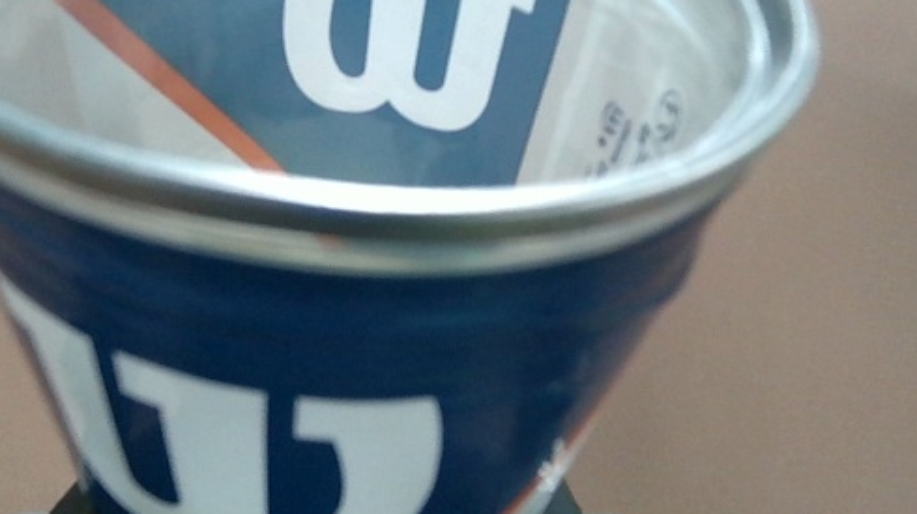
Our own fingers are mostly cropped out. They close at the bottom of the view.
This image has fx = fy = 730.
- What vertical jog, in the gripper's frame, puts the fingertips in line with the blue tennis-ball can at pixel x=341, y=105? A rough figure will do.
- 9 centimeters up
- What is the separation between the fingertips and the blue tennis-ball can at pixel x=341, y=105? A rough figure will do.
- 9 centimeters
